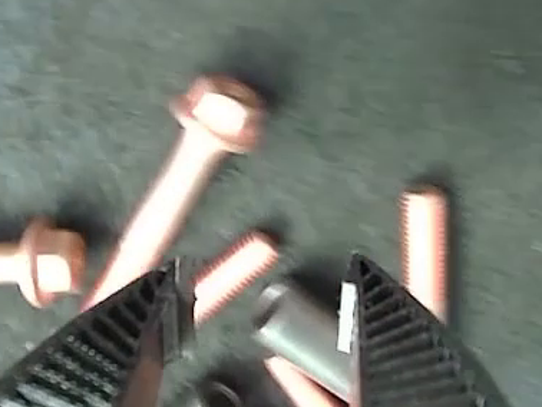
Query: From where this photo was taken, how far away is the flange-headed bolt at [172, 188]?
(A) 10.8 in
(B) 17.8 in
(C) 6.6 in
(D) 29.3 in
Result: C
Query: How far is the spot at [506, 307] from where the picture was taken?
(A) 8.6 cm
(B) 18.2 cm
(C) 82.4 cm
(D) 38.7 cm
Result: B
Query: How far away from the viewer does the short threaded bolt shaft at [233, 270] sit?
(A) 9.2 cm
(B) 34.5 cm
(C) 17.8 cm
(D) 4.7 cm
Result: C
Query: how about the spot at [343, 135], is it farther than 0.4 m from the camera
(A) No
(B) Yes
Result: A
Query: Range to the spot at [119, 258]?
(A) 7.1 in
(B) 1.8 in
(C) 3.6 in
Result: A
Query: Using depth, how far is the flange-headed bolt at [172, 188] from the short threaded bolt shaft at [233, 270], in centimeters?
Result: 2.8 cm
